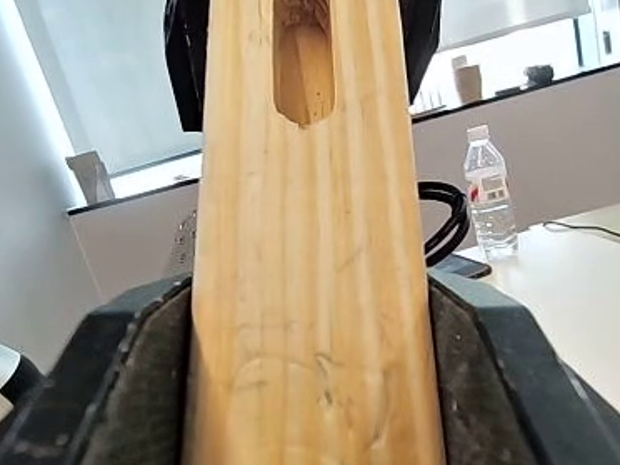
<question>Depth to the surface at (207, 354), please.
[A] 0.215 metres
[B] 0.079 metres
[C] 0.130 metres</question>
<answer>B</answer>
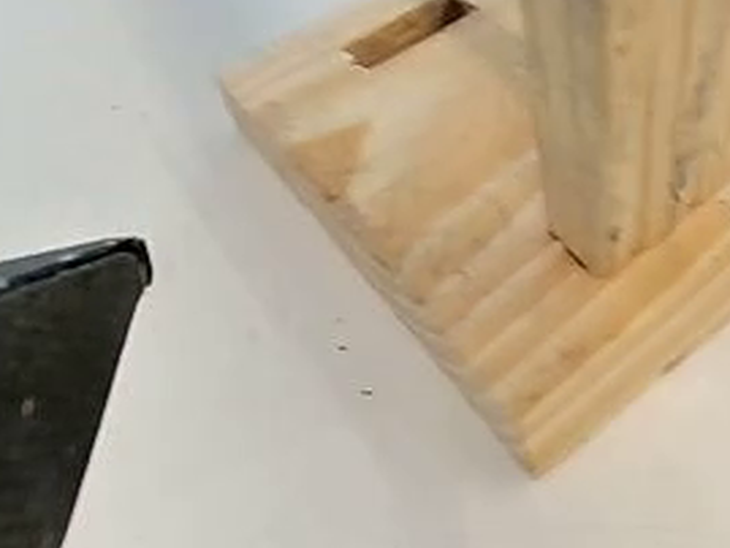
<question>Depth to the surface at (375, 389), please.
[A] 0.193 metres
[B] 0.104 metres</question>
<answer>A</answer>
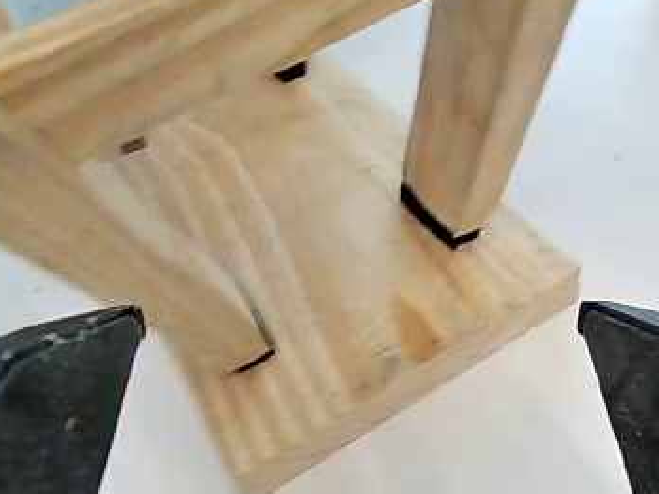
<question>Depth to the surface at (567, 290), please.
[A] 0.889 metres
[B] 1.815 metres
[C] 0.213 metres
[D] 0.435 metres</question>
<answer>C</answer>
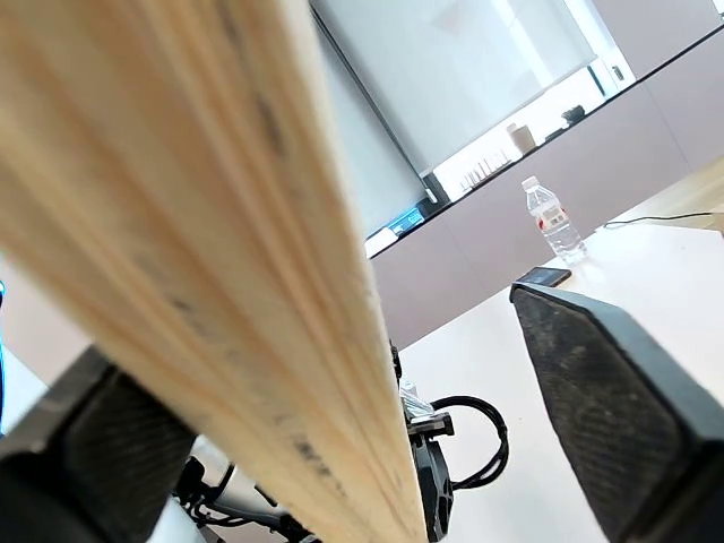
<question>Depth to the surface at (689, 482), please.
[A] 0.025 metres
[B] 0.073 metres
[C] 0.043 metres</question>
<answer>C</answer>
